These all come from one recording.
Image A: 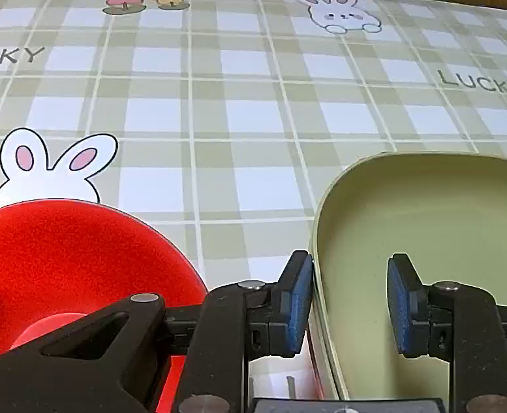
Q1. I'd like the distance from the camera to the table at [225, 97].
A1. Approximately 12.8 in.

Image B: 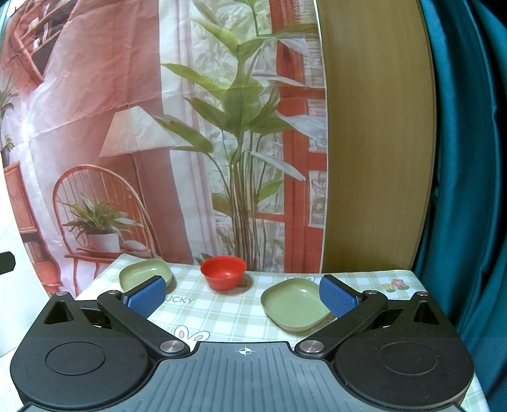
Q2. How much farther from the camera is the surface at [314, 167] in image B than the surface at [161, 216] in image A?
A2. 11.8 in.

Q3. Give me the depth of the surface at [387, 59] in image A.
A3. Approximately 15.1 in.

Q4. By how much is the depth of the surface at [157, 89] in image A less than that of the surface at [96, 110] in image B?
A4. 8.4 in.

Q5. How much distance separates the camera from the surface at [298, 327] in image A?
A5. Approximately 4.1 in.

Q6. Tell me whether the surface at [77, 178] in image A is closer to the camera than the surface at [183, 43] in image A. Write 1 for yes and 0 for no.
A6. 1

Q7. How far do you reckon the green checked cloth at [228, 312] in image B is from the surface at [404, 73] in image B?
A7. Approximately 29.5 in.

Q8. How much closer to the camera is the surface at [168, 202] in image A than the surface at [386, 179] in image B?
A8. 11.4 in.

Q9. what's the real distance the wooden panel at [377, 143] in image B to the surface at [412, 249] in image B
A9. Approximately 13.6 in.

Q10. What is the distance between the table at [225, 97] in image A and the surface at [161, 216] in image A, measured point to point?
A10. Approximately 4.3 in.

